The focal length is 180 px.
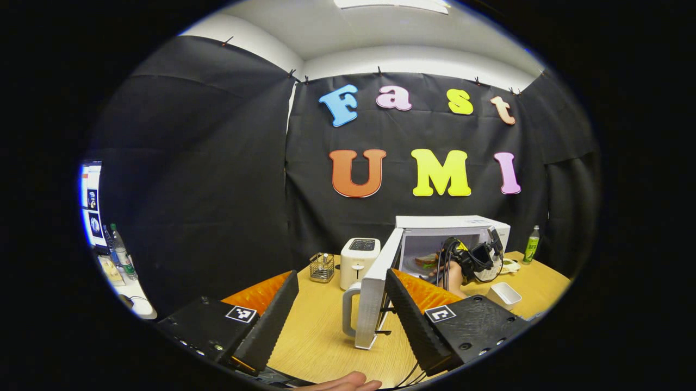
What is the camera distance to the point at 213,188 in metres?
0.567

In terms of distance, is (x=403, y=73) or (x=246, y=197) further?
(x=403, y=73)

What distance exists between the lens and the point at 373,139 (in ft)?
3.005

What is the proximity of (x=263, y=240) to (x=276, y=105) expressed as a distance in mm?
862

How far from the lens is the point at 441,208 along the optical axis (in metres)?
0.820

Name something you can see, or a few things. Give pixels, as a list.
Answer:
- counter [320,336]
- open microwave door [378,288]

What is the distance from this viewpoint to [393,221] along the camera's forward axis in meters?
0.880

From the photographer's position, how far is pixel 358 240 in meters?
0.586

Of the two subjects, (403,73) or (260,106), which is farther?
(403,73)

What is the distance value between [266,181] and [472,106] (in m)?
1.374

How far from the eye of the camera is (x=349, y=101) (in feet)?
3.085

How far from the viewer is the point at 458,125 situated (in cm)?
79.3

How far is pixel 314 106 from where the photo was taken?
3.190 feet

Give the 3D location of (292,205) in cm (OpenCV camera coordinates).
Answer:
(-30.8, 4.3, 97.3)

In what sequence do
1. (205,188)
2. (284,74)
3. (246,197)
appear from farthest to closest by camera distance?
(284,74) → (246,197) → (205,188)

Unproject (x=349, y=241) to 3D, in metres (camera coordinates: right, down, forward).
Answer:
(0.016, 0.177, 0.611)

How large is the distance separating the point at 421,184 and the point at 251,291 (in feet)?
2.973

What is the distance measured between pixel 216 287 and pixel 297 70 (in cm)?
166.8
